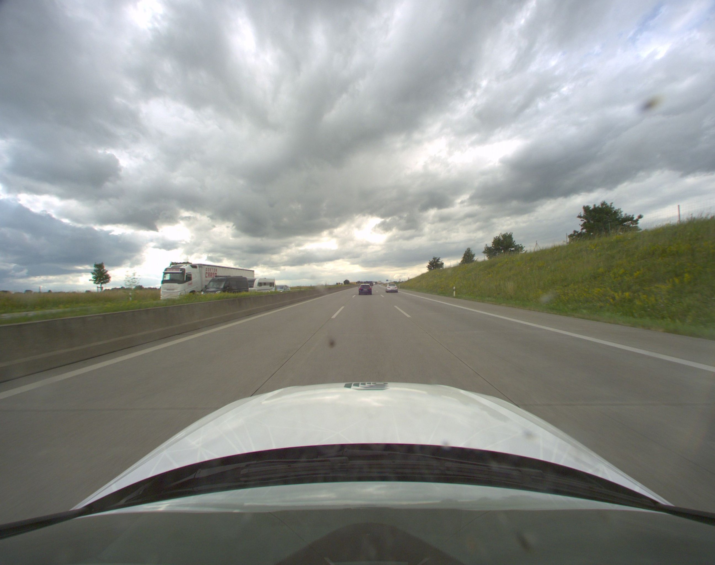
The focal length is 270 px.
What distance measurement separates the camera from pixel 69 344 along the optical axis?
17.8 feet

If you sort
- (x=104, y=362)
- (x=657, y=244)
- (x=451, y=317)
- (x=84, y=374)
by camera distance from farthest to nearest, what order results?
(x=657, y=244) → (x=451, y=317) → (x=104, y=362) → (x=84, y=374)

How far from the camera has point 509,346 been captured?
6221 millimetres

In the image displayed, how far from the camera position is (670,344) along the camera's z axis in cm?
625

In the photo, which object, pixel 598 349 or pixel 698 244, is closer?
pixel 598 349

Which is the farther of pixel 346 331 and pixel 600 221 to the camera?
pixel 600 221

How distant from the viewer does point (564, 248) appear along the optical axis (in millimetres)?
27517

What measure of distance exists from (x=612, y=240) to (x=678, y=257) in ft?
24.5

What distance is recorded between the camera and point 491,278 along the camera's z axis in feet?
102

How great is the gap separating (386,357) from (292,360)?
6.34 feet

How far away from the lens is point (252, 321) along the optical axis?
1126cm

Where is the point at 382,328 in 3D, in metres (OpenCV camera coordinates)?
(0.67, 1.57, 8.89)

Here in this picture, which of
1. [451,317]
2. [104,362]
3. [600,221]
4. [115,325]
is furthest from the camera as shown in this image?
[600,221]

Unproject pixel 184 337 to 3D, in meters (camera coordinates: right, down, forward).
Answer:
(-5.26, 1.65, 7.91)

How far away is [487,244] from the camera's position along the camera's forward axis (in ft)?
182

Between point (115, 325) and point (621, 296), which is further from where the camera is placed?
point (621, 296)

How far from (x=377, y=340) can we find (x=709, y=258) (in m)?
17.1

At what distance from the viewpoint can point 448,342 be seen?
22.3ft

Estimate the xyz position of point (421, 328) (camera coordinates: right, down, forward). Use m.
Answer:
(1.96, 1.56, 8.92)

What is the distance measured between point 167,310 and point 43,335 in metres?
3.20

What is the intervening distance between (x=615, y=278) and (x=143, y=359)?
859 inches

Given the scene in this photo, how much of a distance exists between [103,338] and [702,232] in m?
27.4

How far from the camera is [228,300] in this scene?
11924 millimetres
